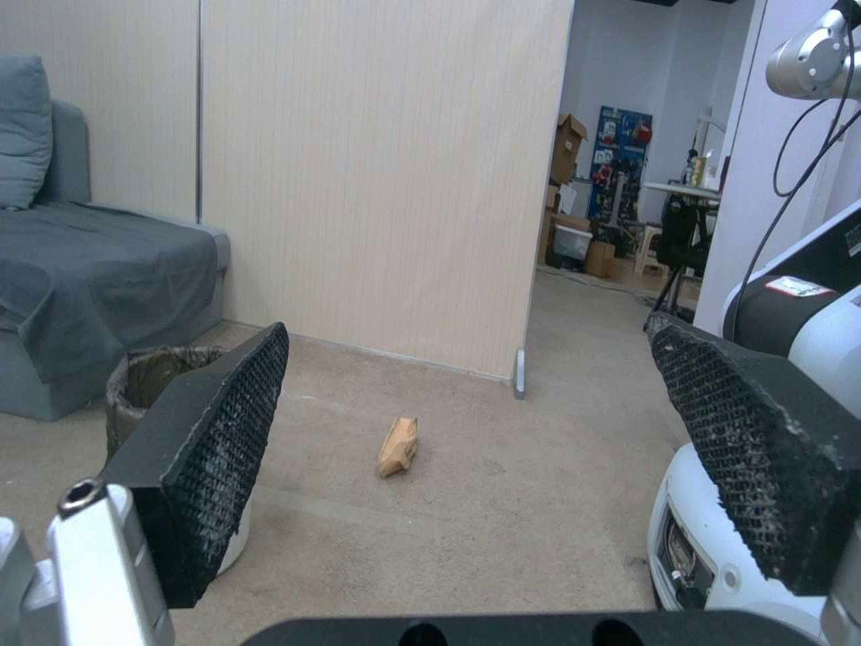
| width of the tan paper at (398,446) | 9.1 centimetres |
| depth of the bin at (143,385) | 78.3 centimetres |
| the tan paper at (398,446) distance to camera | 111.1 centimetres |
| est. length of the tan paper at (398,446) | 16.4 centimetres |
